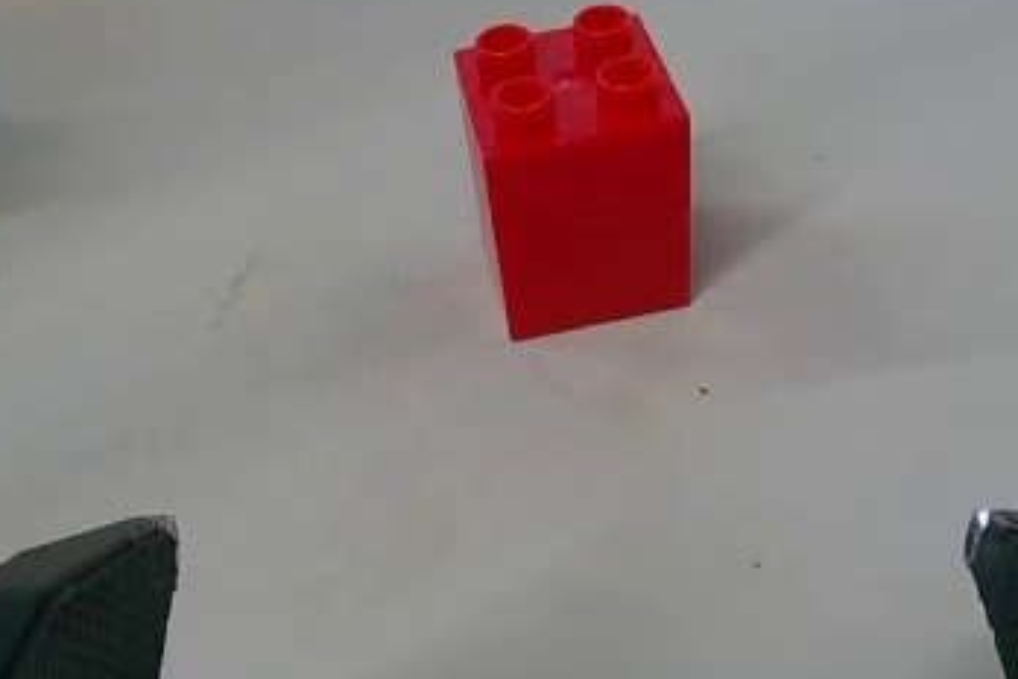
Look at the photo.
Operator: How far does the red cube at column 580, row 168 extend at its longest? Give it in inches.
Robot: 1.8 inches
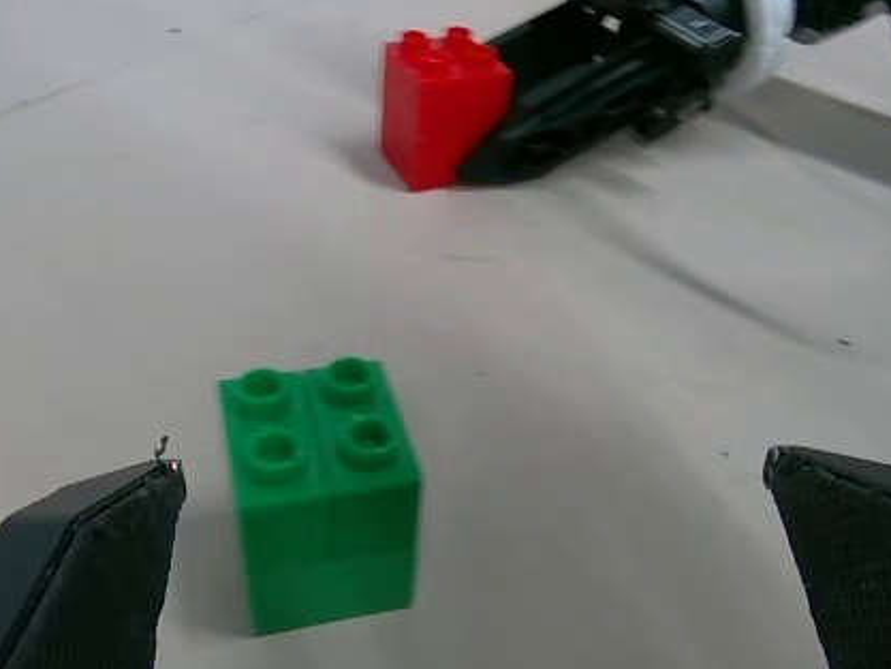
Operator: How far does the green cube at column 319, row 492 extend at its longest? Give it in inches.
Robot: 1.9 inches
